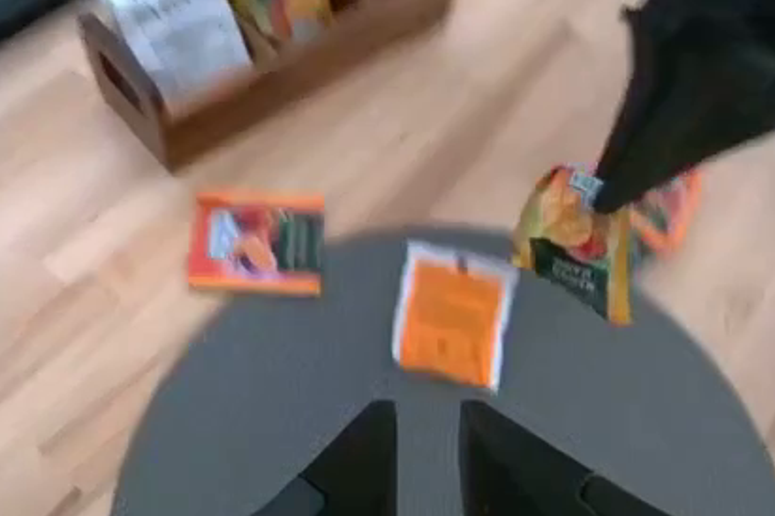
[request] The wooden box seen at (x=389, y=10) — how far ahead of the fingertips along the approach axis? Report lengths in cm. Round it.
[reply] 35
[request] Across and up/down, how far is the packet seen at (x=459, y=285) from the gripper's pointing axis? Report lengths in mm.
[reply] 40 to the right, 47 down
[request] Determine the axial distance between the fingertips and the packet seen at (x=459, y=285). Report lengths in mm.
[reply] 258
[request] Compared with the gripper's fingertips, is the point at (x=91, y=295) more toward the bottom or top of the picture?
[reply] top
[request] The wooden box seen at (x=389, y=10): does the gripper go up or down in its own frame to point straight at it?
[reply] up
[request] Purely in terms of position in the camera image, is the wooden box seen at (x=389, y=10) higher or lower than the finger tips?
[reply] higher
